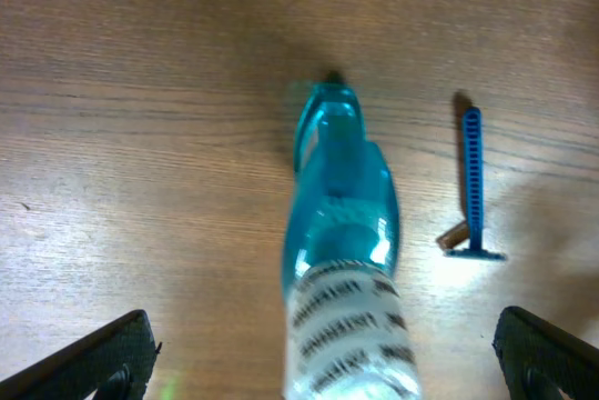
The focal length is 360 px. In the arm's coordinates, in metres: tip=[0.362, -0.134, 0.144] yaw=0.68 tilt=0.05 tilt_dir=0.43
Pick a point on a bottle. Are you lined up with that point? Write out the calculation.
Bottle: pixel (348, 351)
Where the gripper would land: (318, 144)
Error right in the picture ≈ 0.004 m
Error up in the picture ≈ 0.011 m (as if seen from straight overhead; perspective puts the point's pixel below the landing spot)
Picture right, in the arm's axes = (cos(yaw), sin(yaw)) = (cos(0.68), sin(0.68)) = (0.778, 0.629)
Picture up, in the arm's axes = (-sin(yaw), cos(yaw)) = (-0.629, 0.778)
Move = error right × picture right + error up × picture up = 0.004 × (0.778, 0.629) + 0.011 × (-0.629, 0.778) = (-0.004, 0.011) m
New position = tip + move = (0.362, -0.134) + (-0.004, 0.011) = (0.358, -0.123) m
Length of the move = √((-0.004)² + 0.011²) = 0.012 m
Lined up (within 0.02 m)? 0.012 < 0.02, so yes
